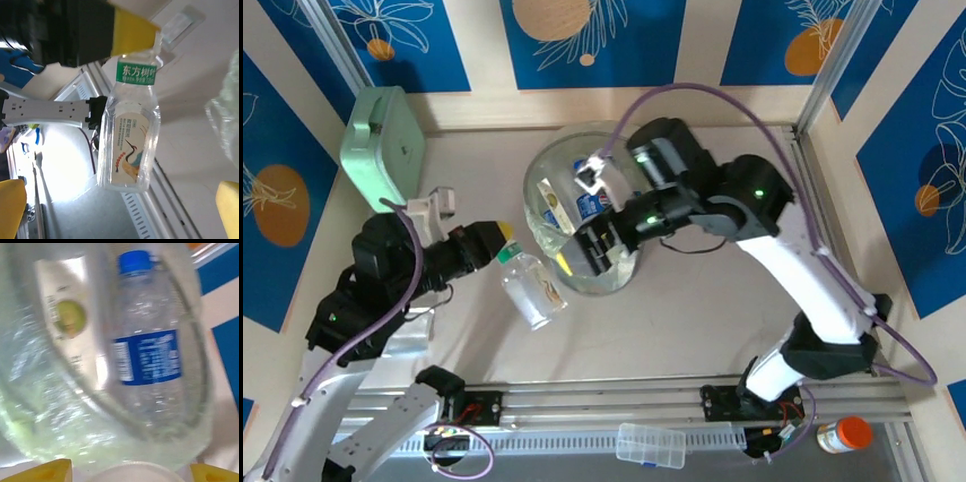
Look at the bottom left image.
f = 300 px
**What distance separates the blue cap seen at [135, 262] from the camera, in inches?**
Depth: 9.9in.

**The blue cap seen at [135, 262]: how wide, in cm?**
About 1.7cm, judging by the image.

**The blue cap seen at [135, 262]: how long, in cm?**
Maybe 2.6cm.

